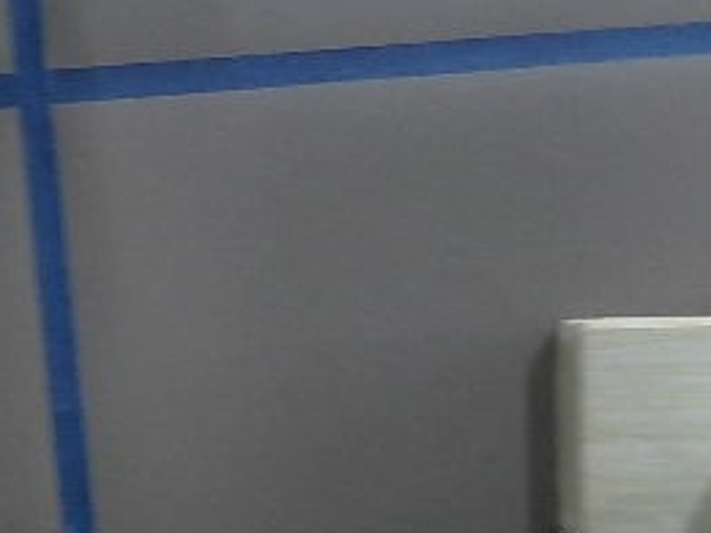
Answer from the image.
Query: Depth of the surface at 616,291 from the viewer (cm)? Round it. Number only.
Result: 39
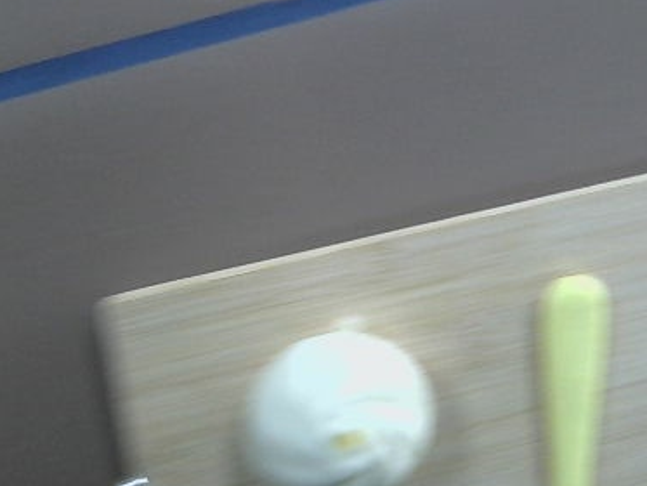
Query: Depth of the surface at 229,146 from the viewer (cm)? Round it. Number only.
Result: 29
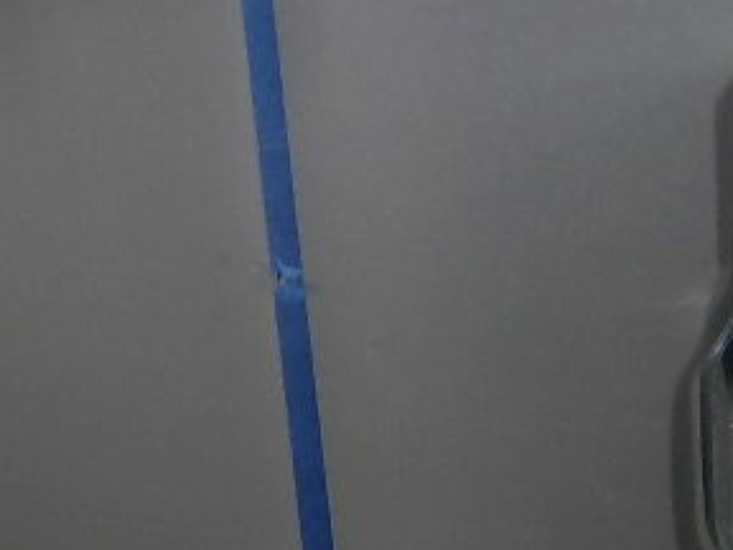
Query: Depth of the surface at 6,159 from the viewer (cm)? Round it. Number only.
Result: 35
